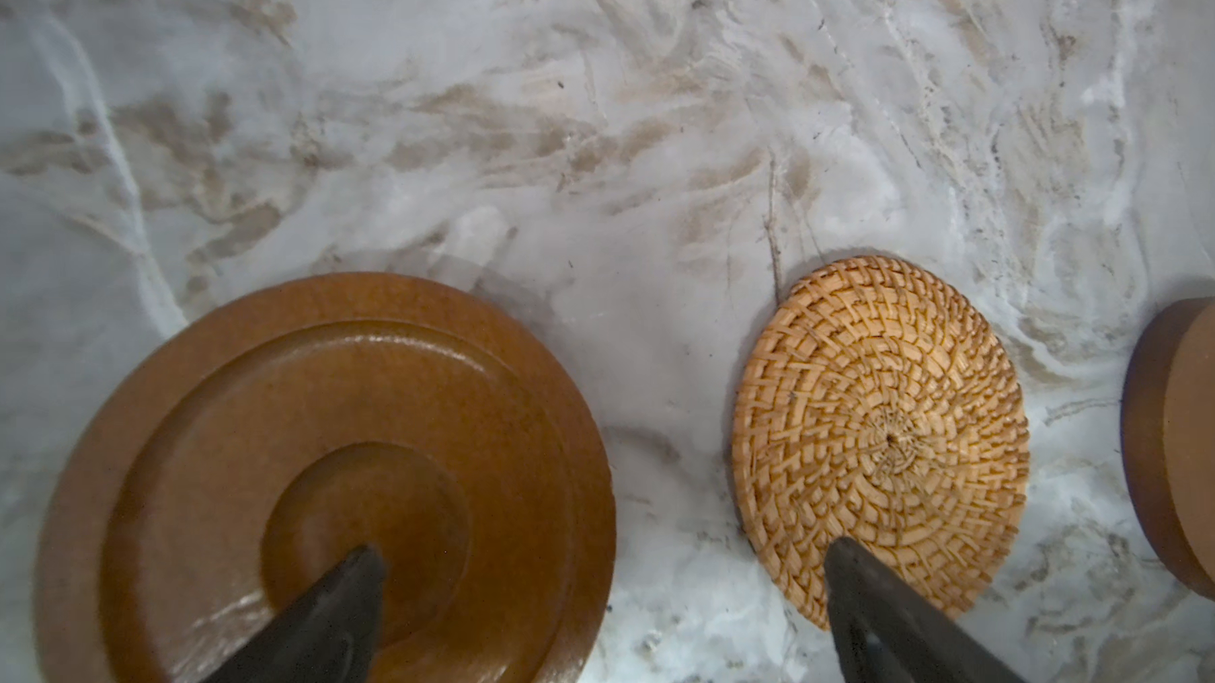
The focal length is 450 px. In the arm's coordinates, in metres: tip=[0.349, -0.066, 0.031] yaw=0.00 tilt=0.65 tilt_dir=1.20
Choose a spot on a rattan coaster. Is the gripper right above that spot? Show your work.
Rattan coaster: at (879, 415)
Spot straight below the gripper: (588, 546)
Error right in the image ≈ 0.088 m
Error up in the image ≈ 0.026 m
Image right, in the arm's axes = (cos(yaw), sin(yaw)) = (cos(0.00), sin(0.00)) = (1.000, 0.000)
Image up, in the arm's axes = (-sin(yaw), cos(yaw)) = (0.000, 1.000)
Move = error right · image right + error up · image up = 0.088 · (1.000, 0.000) + 0.026 · (0.000, 1.000) = (0.088, 0.026) m
New position = tip + move = (0.349, -0.066) + (0.088, 0.026) = (0.437, -0.040) m
Length of the move = √(0.088² + 0.026²) = 0.092 m
Lined up (within 0.02 m)? 0.092 ≥ 0.02, so no
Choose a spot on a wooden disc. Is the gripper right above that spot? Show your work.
Wooden disc: at (355, 409)
Spot straight below the gripper: (588, 546)
Error right in the image ≈ -0.052 m
Error up in the image ≈ 0.030 m
Image right, in the arm's axes = (cos(yaw), sin(yaw)) = (cos(0.00), sin(0.00)) = (1.000, 0.000)
Image up, in the arm's axes = (-sin(yaw), cos(yaw)) = (0.000, 1.000)
Move = error right · image right + error up · image up = -0.052 · (1.000, 0.000) + 0.030 · (0.000, 1.000) = (-0.052, 0.030) m
New position = tip + move = (0.349, -0.066) + (-0.052, 0.030) = (0.297, -0.036) m
Length of the move = √((-0.052)² + 0.030²) = 0.060 m
Lined up (within 0.02 m)? 0.060 ≥ 0.02, so no
